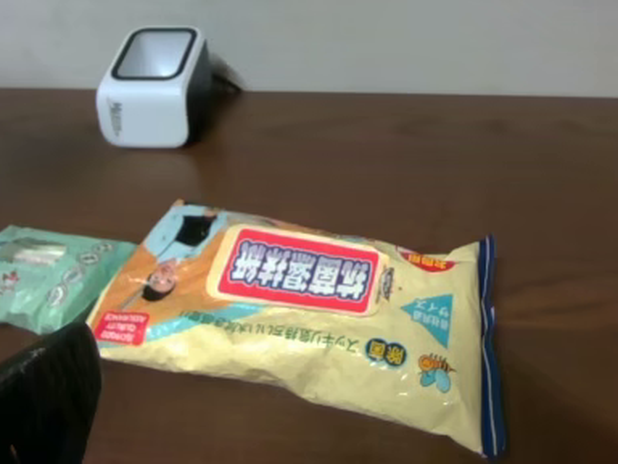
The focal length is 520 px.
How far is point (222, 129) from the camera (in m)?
0.532
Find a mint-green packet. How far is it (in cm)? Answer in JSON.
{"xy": [31, 277], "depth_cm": 30.5}
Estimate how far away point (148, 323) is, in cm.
26.2
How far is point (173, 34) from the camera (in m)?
0.525
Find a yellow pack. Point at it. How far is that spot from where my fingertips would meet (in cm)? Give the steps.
Where the fingertips would meet: at (349, 363), depth ≈ 9.5 cm
Yellow pack: at (250, 297), depth ≈ 27.1 cm
Forward = object depth − fingertip depth = 27.1 − 9.5 = 17.6 cm
Right of the fingertips ≈ -5.2 cm
Down from the fingertips ≈ 3.0 cm
Straight-line distance = √(forward² + right² + down²) = √(17.6² + (-5.2)² + 3.0²) = 18.6 cm
